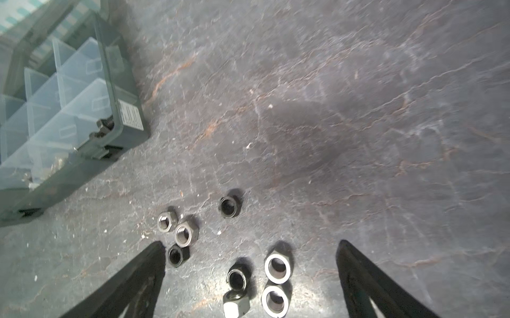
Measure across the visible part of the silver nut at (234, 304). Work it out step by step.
Actual size ≈ 2.4 cm
Edges: (223, 304), (249, 304)
Size in the image = 249 − 223 = 26 px
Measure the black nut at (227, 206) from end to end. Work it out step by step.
Actual size ≈ 2.4 cm
Edges: (218, 207), (240, 206)
Size in the image = √((240 − 218)² + (207 − 206)²) = 22 px
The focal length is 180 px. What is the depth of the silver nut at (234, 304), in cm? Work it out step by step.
Depth = focal length × actual size / size in the image = 180 × 2.4 / 26 = 16.6 cm
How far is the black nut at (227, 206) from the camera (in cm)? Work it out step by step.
Depth = focal length × actual size / size in the image = 180 × 2.4 / 22 = 19.6 cm
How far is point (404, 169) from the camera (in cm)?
14.9
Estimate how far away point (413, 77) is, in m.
0.156
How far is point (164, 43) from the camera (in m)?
0.266
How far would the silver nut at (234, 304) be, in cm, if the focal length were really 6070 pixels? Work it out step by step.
Depth = focal length × actual size / size in the image = 6070 × 2.4 / 26 = 560.3 cm
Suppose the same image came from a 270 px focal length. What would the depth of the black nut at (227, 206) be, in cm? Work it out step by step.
Depth = focal length × actual size / size in the image = 270 × 2.4 / 22 = 29.5 cm
